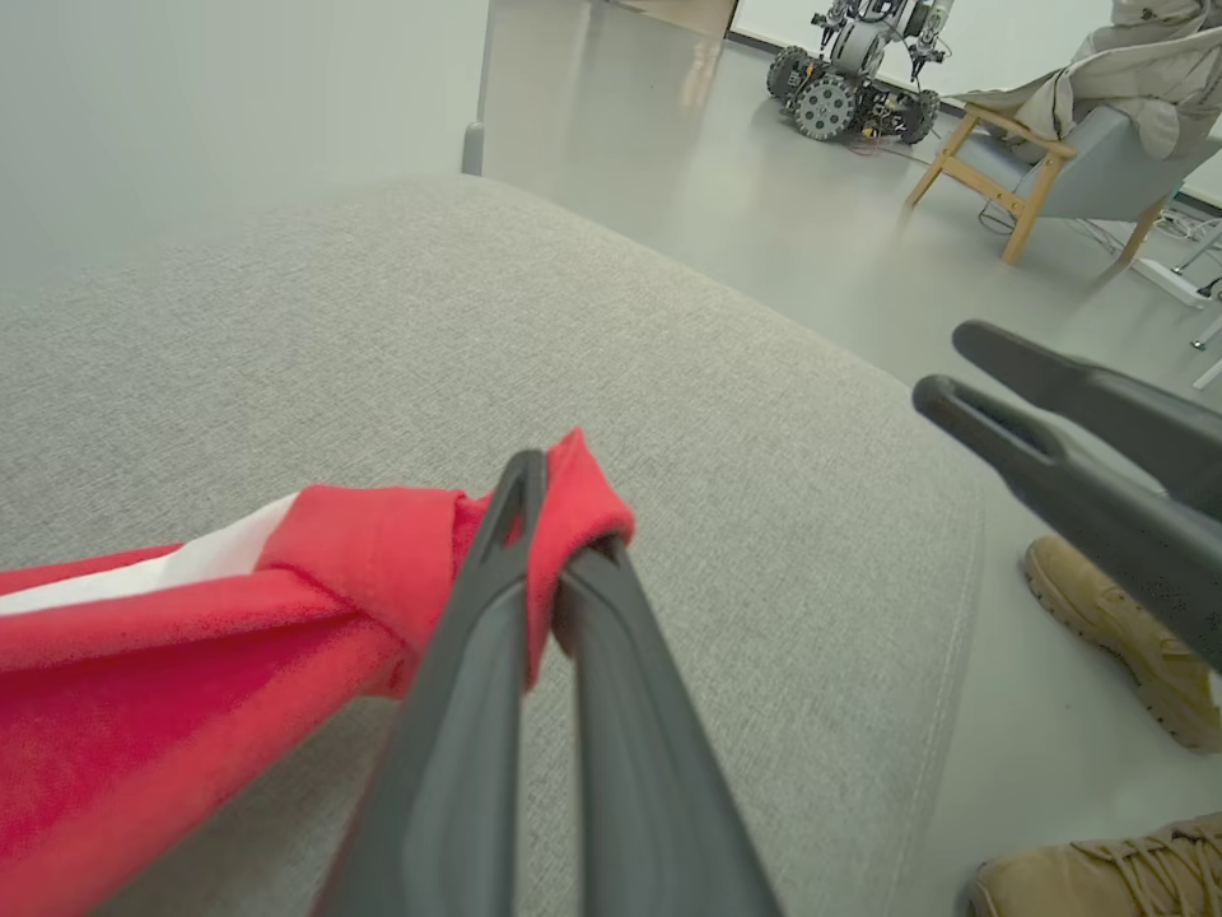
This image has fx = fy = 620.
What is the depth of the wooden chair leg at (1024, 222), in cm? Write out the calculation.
Physical size ~ 29.7 cm
Endpoints: (1006, 263), (1054, 156)
Size in pixels = sqrt((1054 - 1006)**2 + (263 - 156)**2) = 117 px
Depth = focal length * physical size / size in pixels = 620 * 29.7 / 117 = 157.4 cm
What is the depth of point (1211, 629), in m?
0.11
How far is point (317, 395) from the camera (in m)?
0.28
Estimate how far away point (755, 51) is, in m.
3.57
